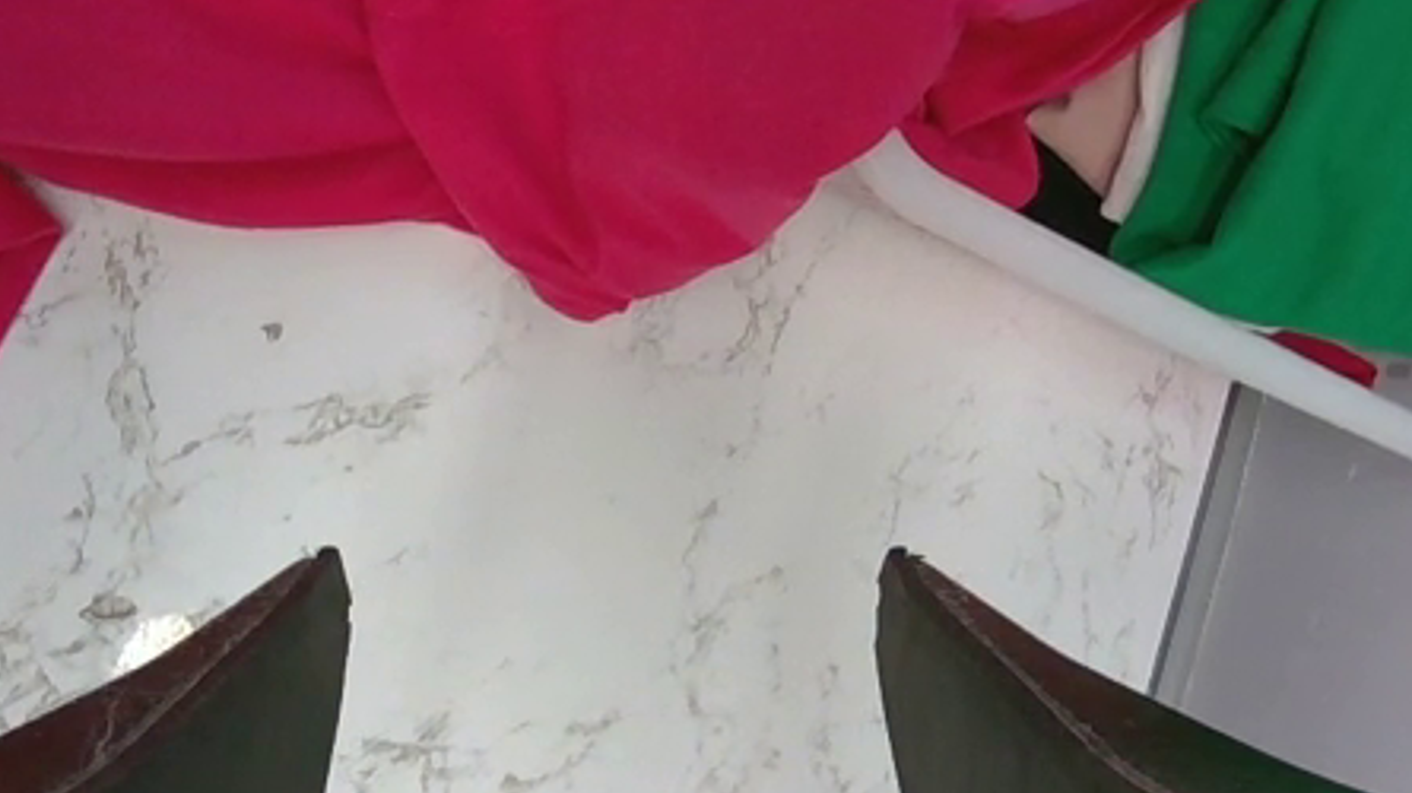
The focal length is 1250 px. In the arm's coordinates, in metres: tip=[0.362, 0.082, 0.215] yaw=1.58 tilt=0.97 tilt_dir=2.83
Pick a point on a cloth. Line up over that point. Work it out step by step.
Cloth: pixel (1404, 144)
Spot straight below the gripper: (304, 522)
Gap right in the picture ≈ 0.260 m
Gap up in the picture ≈ 0.098 m
Picture right, in the arm's axes = (cos(yaw), sin(yaw)) = (cos(1.58), sin(1.58)) = (-0.009, 1.000)
Picture up, in the arm's axes = (-sin(yaw), cos(yaw)) = (-1.000, -0.009)
Move = gap right × picture right + gap up × picture up = 0.260 × (-0.009, 1.000) + 0.098 × (-1.000, -0.009) = (-0.100, 0.259) m
Goal = tip + move = (0.362, 0.082) + (-0.100, 0.259) = (0.262, 0.341) m
Length of the move = √((-0.100)² + 0.259²) = 0.278 m
Lined up already (within 0.02 m)? 0.278 ≥ 0.02, so no
